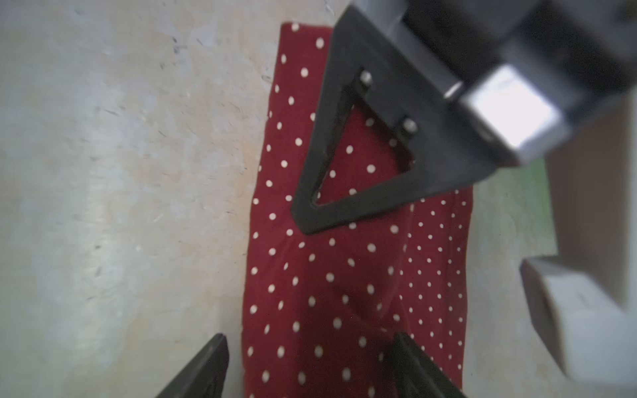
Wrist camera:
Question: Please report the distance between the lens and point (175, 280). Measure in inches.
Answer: 4.6 in

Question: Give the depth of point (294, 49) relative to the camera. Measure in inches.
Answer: 4.1 in

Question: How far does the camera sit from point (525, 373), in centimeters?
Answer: 20.2 cm

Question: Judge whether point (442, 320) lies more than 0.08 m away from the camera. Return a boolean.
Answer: True

